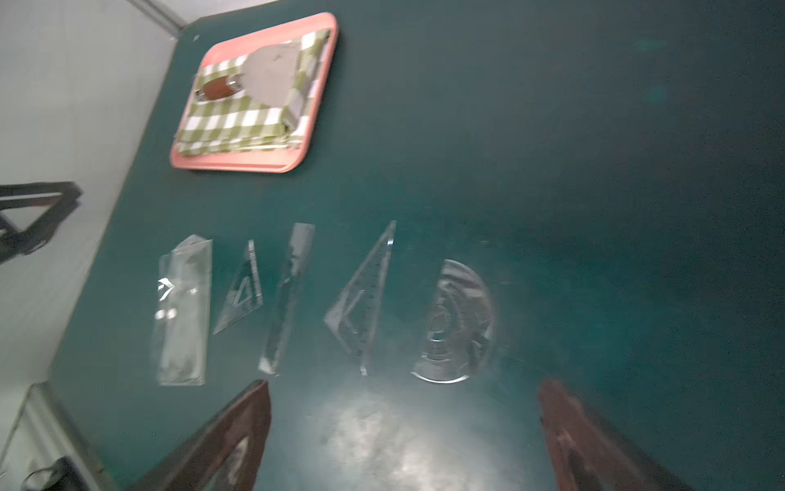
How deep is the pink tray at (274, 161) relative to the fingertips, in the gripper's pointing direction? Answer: Something like 322 millimeters.
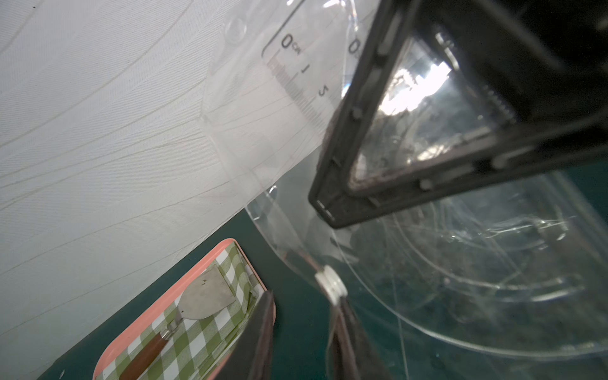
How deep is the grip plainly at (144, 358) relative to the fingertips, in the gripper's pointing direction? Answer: Something like 119 millimeters.
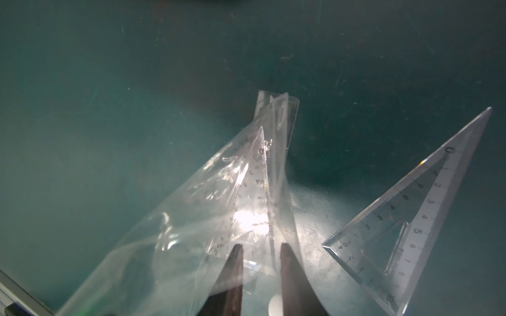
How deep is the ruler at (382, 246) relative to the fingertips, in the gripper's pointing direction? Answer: Something like 21 millimeters.
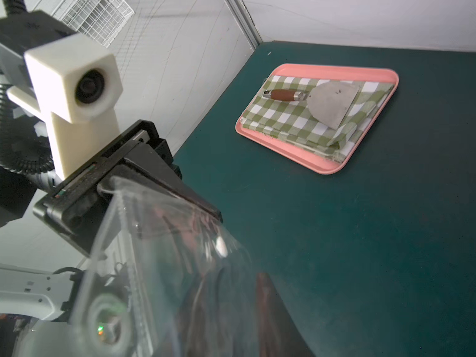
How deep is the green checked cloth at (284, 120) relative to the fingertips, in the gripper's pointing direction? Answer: Something like 421 millimeters.
